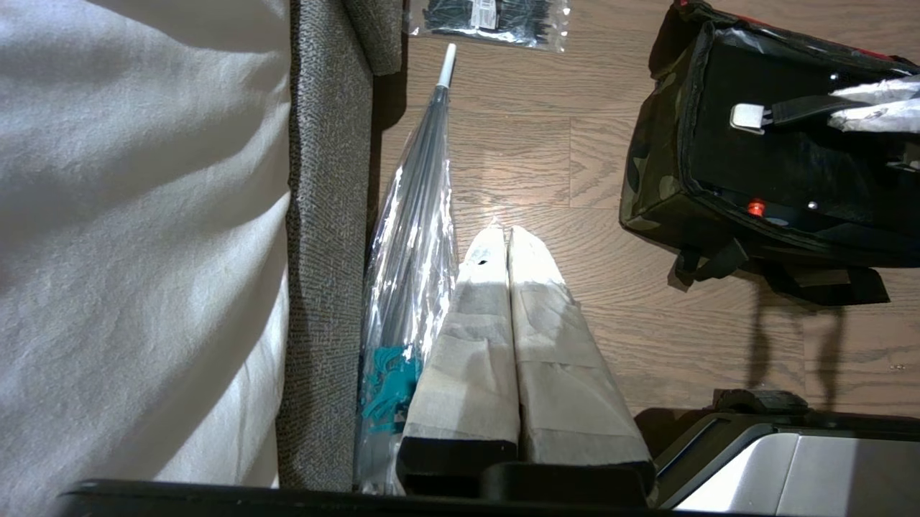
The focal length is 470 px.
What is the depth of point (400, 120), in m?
0.662
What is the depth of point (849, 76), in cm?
49.7
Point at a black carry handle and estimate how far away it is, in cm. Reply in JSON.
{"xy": [860, 291], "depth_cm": 50.9}
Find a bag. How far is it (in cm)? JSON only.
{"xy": [780, 198], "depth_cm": 48.3}
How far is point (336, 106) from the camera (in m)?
0.398
